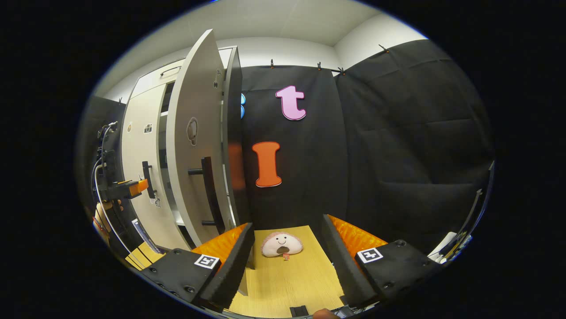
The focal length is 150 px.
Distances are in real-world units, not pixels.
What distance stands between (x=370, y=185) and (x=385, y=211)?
12.0cm

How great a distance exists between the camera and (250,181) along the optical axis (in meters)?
0.380

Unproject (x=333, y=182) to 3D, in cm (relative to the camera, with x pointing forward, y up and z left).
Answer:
(40.5, -6.8, -15.0)

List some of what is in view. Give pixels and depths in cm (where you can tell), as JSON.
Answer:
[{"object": "small plush toy", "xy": [281, 244], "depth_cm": 24.8}, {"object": "wooden floor", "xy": [292, 279]}]

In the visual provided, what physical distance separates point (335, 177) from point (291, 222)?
0.682 feet

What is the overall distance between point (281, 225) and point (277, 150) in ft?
0.845

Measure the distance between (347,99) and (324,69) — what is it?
15.0cm

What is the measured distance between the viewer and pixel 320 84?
0.380 m

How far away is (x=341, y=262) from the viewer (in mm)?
67

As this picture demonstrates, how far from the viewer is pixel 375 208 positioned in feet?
1.229

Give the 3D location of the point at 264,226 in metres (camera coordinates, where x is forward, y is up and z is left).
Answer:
(0.396, -0.221, 0.060)

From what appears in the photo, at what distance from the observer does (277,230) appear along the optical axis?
1.204 ft

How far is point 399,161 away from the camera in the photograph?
0.299 meters

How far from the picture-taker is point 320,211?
0.406 metres

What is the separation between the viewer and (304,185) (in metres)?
0.397
